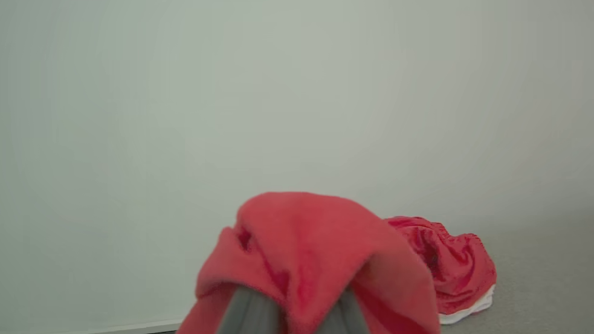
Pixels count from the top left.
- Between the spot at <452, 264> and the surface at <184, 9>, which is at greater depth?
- the surface at <184, 9>
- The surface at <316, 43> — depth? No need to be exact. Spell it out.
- sixty-one centimetres
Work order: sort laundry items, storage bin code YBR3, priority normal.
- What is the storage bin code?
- The storage bin code is YBR3.
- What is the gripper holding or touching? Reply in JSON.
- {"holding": "red cloth"}
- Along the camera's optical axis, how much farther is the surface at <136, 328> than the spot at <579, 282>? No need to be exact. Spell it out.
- forty-four centimetres
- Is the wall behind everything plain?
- Yes, the wall is plain and pale.
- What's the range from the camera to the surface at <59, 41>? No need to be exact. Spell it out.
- fifty-eight centimetres
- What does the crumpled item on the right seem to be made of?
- It seems to be made of soft fabric.
